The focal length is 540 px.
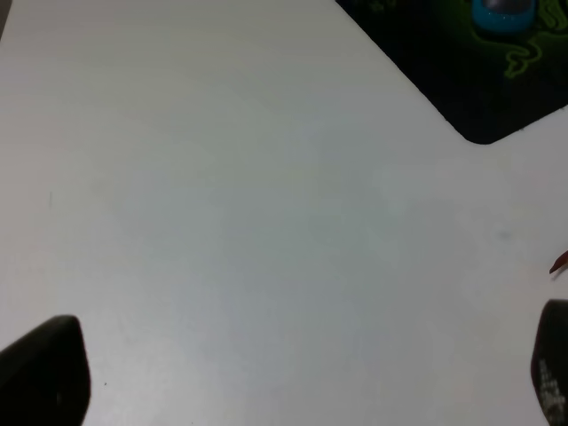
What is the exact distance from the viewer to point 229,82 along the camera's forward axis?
495 mm

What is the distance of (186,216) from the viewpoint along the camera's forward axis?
420 millimetres

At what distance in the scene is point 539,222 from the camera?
40.0cm

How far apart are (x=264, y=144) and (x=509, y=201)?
19.8cm

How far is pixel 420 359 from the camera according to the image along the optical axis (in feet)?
1.153

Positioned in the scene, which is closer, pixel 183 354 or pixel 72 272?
pixel 183 354

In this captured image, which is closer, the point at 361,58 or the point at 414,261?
the point at 414,261

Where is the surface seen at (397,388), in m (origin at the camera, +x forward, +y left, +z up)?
(0.343, -0.072, -0.112)

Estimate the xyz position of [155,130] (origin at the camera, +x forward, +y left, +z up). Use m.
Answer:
(0.469, 0.110, 0.068)

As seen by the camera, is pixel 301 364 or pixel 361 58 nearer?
pixel 301 364

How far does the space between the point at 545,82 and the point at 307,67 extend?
20.7cm

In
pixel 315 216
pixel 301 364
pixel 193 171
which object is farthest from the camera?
pixel 193 171

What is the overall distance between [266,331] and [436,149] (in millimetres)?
203

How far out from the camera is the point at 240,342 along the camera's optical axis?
0.364m

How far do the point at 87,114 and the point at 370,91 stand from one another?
9.92 inches

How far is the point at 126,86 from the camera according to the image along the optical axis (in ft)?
1.637

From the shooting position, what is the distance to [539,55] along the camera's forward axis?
48.8cm

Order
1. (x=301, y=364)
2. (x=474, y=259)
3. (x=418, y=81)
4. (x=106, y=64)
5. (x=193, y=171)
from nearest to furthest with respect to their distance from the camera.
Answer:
(x=301, y=364), (x=474, y=259), (x=193, y=171), (x=418, y=81), (x=106, y=64)

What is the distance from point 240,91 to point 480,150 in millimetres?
213

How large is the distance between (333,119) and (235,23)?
0.158m

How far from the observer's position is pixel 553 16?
1.688 feet

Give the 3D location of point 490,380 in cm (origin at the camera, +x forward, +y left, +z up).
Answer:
(34.3, -13.0, -10.7)

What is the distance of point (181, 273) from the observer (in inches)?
15.50
